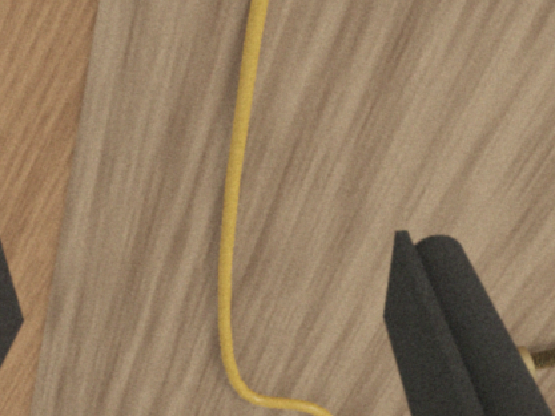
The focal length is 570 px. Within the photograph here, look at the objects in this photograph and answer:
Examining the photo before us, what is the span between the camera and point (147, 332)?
0.798 feet

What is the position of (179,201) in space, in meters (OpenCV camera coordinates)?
(-0.036, -0.002, 0.210)

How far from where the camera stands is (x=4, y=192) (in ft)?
0.68

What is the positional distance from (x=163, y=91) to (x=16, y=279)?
0.339 ft

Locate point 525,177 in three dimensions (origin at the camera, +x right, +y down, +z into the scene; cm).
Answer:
(8.9, -1.1, 21.0)

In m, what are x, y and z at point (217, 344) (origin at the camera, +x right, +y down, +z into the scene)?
(-0.026, 0.060, 0.248)

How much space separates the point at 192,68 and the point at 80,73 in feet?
0.12

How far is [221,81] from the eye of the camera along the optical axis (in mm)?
187

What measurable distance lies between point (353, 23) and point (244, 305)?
11.9 cm

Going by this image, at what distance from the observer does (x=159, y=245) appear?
22.0 centimetres

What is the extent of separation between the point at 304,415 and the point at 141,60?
0.595 feet

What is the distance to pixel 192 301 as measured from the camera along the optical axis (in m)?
0.23

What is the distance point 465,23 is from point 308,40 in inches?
1.92

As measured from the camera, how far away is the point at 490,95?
193 mm

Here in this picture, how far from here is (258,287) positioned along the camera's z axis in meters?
0.23

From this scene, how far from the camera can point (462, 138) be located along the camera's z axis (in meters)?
0.20

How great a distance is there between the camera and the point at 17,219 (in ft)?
0.70
